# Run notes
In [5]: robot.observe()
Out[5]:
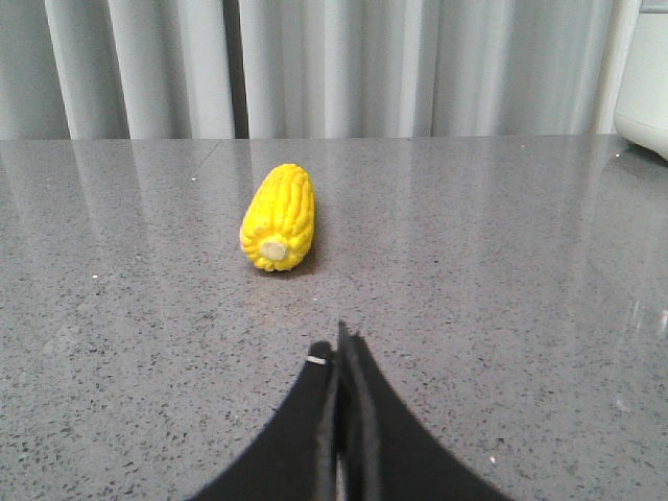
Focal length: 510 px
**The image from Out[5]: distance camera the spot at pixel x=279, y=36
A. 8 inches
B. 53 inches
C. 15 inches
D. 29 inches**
D

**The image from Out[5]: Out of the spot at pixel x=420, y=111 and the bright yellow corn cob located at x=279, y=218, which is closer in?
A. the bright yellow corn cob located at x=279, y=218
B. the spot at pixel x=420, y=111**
A

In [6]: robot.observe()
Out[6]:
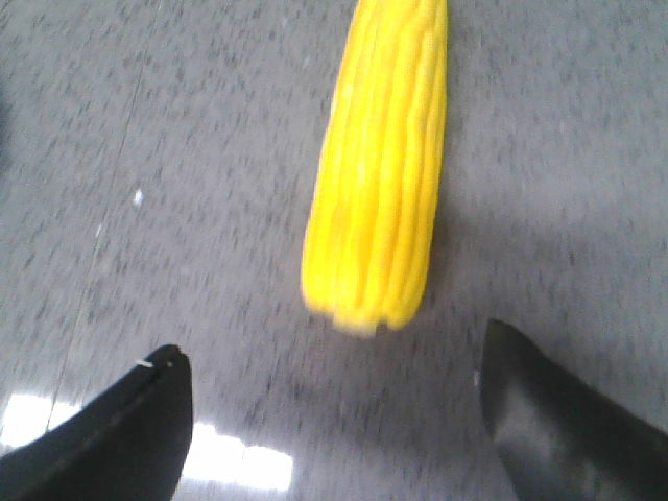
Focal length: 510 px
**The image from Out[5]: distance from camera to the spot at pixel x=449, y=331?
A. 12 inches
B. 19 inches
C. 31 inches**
A

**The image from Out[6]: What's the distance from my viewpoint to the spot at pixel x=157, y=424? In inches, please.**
4 inches.

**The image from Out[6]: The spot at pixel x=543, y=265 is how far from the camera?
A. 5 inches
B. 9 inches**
B

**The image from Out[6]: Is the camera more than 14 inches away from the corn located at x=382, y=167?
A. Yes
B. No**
B

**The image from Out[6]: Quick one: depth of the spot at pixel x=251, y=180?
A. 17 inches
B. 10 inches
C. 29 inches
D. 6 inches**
B

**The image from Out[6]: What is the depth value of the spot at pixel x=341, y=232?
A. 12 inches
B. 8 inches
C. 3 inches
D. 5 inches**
B

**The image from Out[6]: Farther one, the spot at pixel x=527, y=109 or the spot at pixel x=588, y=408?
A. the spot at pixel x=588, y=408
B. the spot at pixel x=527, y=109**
B

